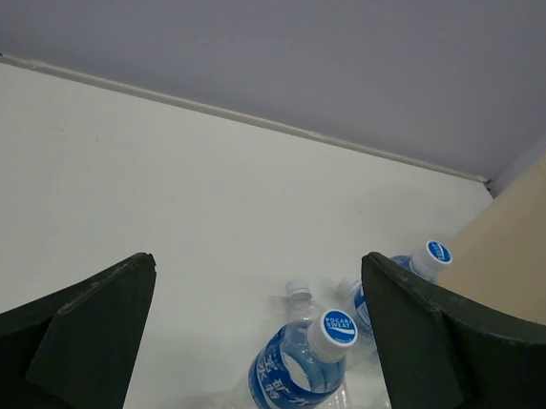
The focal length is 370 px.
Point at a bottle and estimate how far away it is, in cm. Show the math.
Location: (296, 372)
Edges: (263, 349), (318, 404)
Size in the image = sqrt((318 - 263)**2 + (404 - 349)**2) = 78 px
True size ~ 5.8 cm
Depth = focal length * true size / size in the image = 370 * 5.8 / 78 = 27.5 cm
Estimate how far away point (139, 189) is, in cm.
53.7
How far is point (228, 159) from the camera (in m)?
0.652
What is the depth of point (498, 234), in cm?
54.7
